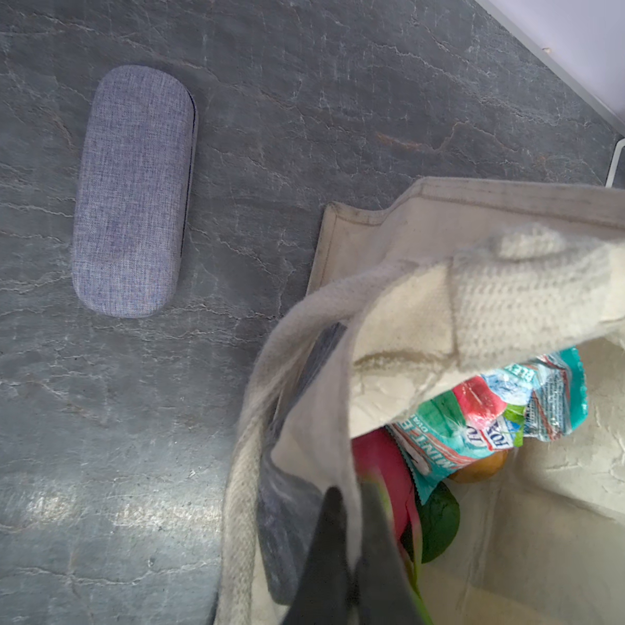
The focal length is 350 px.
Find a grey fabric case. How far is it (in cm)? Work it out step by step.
Pixel: (135, 180)
Edge pixels: (117, 316), (148, 68)
Apparent size = √((148 - 117)² + (316 - 68)²) = 250 px
Real size ≈ 15.8 cm
Depth = focal length · real size / apparent size = 350 · 15.8 / 250 = 22.1 cm
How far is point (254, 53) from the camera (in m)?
0.295
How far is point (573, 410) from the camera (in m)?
0.189
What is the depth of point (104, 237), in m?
0.226
